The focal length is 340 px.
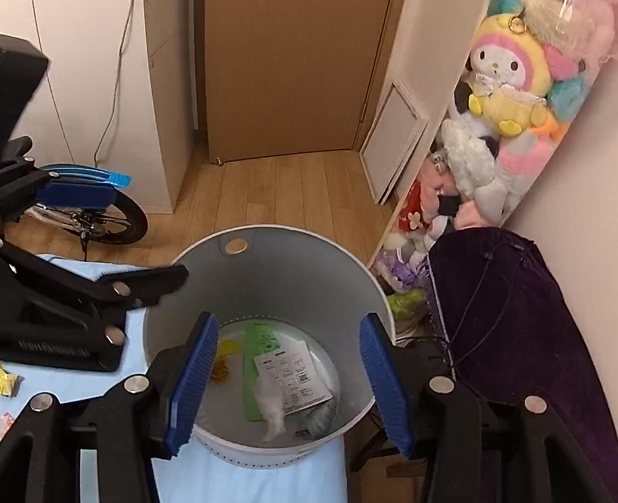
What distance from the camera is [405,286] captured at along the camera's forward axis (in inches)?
35.22

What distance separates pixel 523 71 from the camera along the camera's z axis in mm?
394

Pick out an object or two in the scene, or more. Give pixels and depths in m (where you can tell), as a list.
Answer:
- yellow wrapper [0, 378]
- grey bin [268, 246]: 0.360 m

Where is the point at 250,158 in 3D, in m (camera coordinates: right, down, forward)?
(-0.289, -0.464, 1.618)

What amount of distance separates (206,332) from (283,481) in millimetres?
444

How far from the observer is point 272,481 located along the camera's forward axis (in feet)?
1.361

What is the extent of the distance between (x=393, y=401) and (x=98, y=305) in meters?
0.109

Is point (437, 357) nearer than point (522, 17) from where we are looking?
No

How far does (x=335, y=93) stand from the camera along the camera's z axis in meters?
1.461

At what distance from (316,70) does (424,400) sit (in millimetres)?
1500

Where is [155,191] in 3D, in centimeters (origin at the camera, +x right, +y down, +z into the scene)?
(-60.9, -23.6, 121.7)

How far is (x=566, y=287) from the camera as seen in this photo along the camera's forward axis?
0.539m

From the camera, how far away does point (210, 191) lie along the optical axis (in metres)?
1.442

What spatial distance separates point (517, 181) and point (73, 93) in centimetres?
127.2

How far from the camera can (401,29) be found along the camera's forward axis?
1.236 m

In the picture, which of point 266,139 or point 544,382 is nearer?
point 544,382

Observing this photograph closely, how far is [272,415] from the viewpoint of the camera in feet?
1.506

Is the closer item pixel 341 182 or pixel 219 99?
pixel 219 99
